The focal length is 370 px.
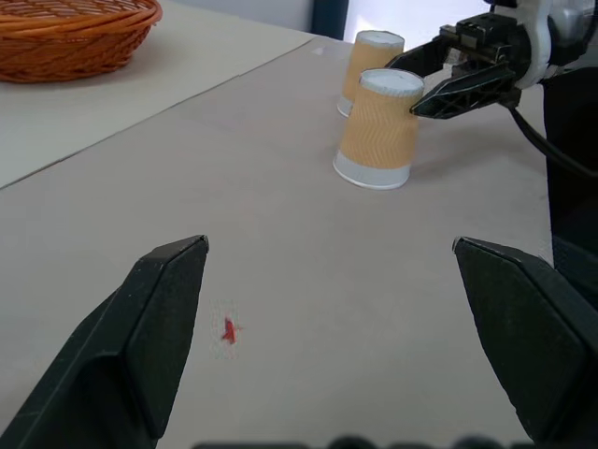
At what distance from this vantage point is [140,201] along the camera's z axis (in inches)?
10.92

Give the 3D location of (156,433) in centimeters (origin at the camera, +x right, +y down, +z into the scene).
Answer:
(-2.7, 3.9, 6.8)

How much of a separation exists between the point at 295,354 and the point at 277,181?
0.524 ft

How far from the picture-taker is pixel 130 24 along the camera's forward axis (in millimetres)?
416

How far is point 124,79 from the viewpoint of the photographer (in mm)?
445

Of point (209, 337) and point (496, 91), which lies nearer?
point (209, 337)

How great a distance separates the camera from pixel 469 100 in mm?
285

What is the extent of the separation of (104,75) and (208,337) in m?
0.40

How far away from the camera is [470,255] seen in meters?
0.09

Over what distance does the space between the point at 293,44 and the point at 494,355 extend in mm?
650

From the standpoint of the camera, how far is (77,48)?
1.282 feet

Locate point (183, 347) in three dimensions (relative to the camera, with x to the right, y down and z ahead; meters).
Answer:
(-0.026, 0.027, 0.082)

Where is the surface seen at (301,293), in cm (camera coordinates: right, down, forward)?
(0.2, 4.1, 22.3)

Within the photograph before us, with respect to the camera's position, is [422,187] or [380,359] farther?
[422,187]

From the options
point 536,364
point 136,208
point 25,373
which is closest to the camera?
point 536,364

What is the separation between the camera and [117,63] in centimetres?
45.6

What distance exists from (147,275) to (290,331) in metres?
0.14

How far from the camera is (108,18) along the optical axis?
1.284 feet

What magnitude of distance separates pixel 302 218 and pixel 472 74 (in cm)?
17.0

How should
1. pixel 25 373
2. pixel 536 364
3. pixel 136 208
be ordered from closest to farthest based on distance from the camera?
pixel 536 364 < pixel 25 373 < pixel 136 208

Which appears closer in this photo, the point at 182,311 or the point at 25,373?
the point at 182,311

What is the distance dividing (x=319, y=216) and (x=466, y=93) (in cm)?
14.6

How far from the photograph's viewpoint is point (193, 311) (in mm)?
90
